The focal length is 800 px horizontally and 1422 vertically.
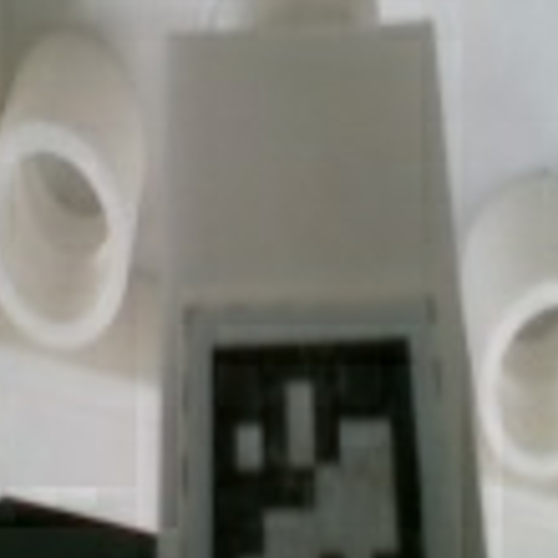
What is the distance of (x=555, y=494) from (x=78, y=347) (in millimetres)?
119

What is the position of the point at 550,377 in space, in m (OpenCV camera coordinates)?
(0.068, 0.014, 0.203)

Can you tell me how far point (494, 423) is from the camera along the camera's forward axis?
191mm

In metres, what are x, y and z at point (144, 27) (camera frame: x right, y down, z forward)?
(-0.032, -0.033, 0.188)

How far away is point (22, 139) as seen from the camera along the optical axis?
0.563 feet

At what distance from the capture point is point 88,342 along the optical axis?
0.633ft

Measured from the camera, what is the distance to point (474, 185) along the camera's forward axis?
0.658 ft

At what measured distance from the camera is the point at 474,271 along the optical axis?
0.653 feet

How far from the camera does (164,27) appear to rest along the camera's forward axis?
18.8 cm

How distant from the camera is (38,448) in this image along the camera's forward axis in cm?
19.6

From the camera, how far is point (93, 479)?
7.82 inches

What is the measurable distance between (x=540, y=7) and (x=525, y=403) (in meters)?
0.055

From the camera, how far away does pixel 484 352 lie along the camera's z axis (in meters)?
0.187

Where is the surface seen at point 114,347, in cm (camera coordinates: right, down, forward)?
(-4.0, 0.9, 19.4)
